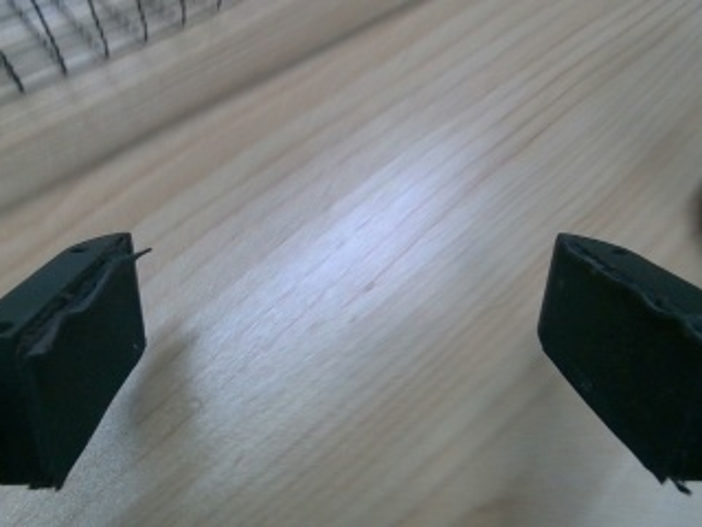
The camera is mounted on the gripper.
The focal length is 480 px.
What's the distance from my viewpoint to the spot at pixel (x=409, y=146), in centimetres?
Around 14.4 cm

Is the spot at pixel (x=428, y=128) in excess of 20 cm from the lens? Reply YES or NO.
NO

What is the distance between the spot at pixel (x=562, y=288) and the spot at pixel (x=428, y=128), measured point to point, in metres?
Around 0.075 m

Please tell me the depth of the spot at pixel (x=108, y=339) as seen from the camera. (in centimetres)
Around 7.6 cm

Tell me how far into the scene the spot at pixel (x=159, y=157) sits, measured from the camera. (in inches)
Around 5.2 in

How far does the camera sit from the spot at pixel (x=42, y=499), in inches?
Around 3.6 in

